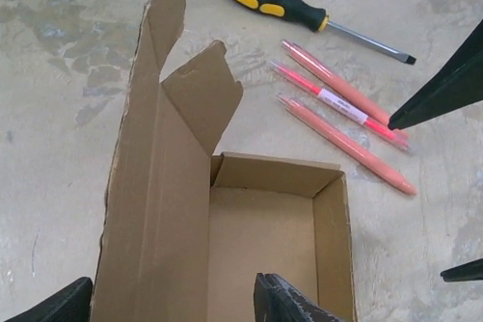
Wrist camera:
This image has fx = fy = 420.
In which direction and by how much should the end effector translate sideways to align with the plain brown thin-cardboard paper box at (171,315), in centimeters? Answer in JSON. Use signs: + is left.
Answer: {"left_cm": 0.7}
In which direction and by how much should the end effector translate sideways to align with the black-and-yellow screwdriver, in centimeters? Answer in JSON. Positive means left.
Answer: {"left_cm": -8.1}
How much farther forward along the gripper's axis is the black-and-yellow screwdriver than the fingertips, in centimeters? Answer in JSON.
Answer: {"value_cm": 32.2}
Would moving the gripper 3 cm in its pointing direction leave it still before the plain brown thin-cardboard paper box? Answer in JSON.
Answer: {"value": false}
